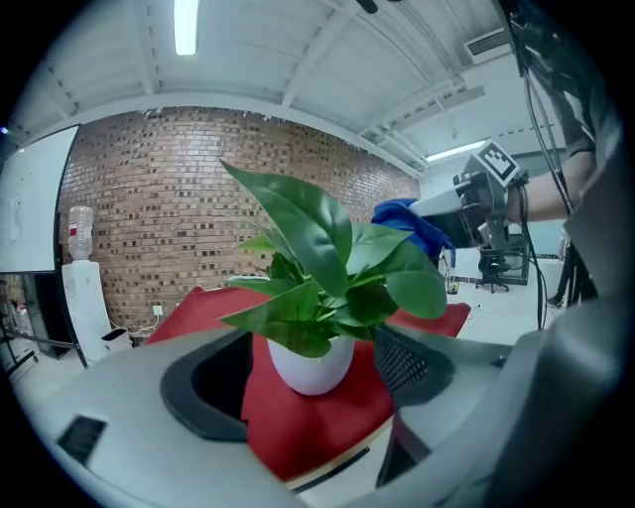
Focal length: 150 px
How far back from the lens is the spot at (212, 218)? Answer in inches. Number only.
51.9
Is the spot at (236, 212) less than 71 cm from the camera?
no
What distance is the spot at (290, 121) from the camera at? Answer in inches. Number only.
67.8
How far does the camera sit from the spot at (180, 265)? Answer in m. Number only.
1.156
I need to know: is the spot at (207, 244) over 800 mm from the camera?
yes
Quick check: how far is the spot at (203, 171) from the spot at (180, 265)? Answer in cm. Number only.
98.6
